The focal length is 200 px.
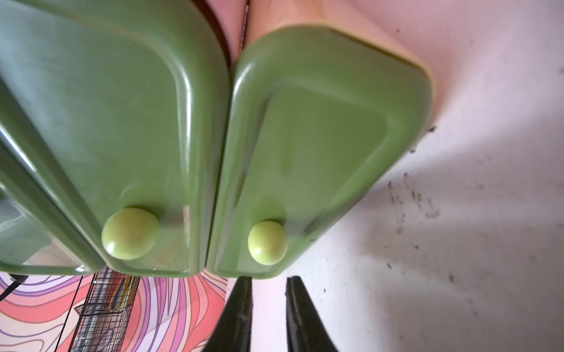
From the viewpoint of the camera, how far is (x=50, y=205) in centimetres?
8.2

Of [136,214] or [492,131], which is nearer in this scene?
[492,131]

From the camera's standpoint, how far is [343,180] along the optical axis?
72 mm

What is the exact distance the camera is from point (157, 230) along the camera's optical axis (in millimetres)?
86

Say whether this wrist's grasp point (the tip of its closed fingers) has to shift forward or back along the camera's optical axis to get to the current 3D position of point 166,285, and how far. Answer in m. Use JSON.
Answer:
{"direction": "forward", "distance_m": 0.546}

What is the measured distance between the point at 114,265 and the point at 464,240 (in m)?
0.16

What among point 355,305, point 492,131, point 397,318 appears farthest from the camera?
point 355,305

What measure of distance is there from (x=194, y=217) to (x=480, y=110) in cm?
10.6

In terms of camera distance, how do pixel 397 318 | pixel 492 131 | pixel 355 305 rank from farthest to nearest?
pixel 355 305 → pixel 397 318 → pixel 492 131

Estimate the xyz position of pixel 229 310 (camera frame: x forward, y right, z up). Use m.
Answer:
(0.073, -0.016, -0.046)

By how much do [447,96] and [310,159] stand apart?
5.2cm

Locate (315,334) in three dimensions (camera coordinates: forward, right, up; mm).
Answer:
(63, 13, -47)

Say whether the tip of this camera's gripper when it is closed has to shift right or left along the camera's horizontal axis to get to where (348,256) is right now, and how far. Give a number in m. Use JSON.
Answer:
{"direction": "right", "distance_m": 0.042}

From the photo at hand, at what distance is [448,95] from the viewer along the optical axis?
0.221 feet

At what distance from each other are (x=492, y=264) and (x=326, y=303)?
91mm

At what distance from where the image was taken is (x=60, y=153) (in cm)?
6.4

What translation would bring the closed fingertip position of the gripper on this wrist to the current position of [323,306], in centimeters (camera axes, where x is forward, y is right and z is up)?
(3.0, 3.1, -2.7)

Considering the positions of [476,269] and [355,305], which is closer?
[476,269]

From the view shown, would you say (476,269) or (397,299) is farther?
(397,299)

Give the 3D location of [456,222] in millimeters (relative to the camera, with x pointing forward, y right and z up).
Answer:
(64, 59, -14)

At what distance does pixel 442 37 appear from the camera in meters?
0.07

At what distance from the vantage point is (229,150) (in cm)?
6.4

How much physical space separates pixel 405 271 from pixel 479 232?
3.0 centimetres

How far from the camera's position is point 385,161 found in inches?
2.53

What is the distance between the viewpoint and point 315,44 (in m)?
0.05

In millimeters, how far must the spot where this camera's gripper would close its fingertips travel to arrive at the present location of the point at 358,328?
44
